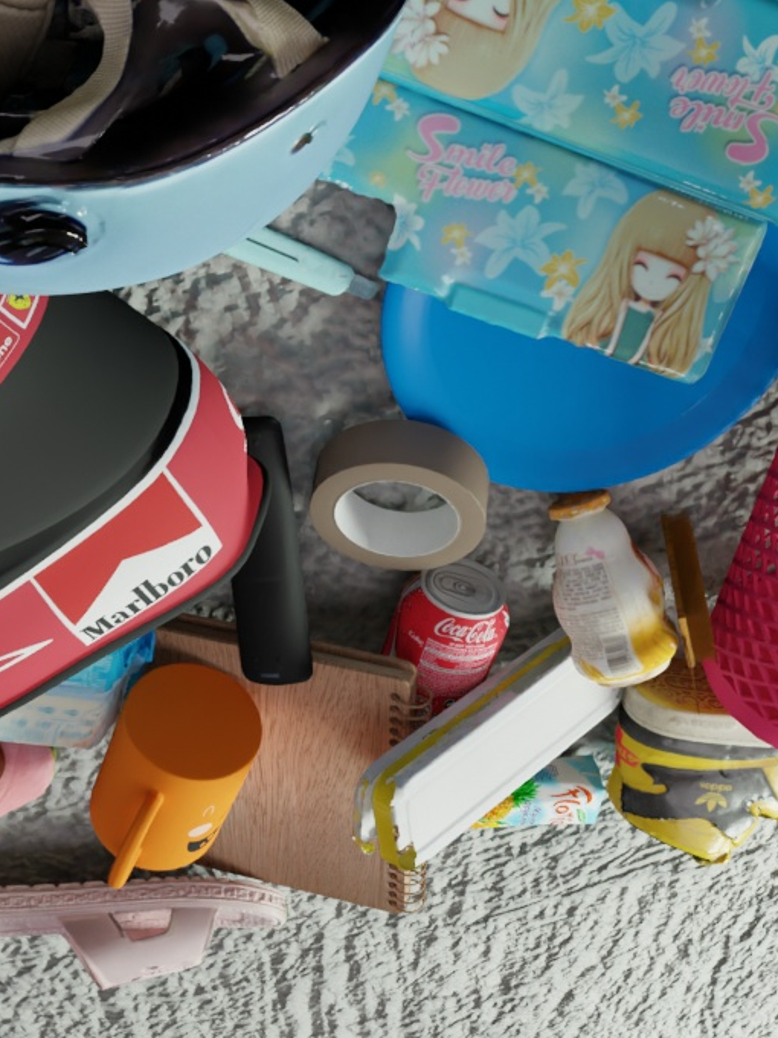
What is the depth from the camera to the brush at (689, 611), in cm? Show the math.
Opposite edges: (675, 512), (709, 708)
True size parallel to the image plane ≈ 11.2 cm
Apparent size = √((709 − 675)² + (708 − 512)²) = 199 px
Focal length ≈ 1400 px
Depth = focal length × true size / apparent size = 1400 × 11.2 / 199 = 78.8 cm
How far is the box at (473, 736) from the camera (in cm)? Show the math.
Opposite edges: (360, 844), (579, 668)
True size parallel to the image plane ≈ 16.2 cm
Apparent size = √((579 − 360)² + (844 − 668)²) = 281 px
Depth = focal length × true size / apparent size = 1400 × 16.2 / 281 = 80.7 cm
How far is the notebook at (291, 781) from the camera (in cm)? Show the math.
Opposite edges: (318, 641), (318, 895)
True size parallel to the image plane ≈ 15.3 cm
Apparent size = 895 − 641 = 254 px
Depth = focal length × true size / apparent size = 1400 × 15.3 / 254 = 84.3 cm
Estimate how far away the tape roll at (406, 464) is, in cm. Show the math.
Opposite edges: (310, 497), (488, 496)
True size parallel to the image plane ≈ 9.5 cm
Apparent size = √((488 − 310)² + (497 − 496)²) = 178 px
Depth = focal length × true size / apparent size = 1400 × 9.5 / 178 = 74.7 cm
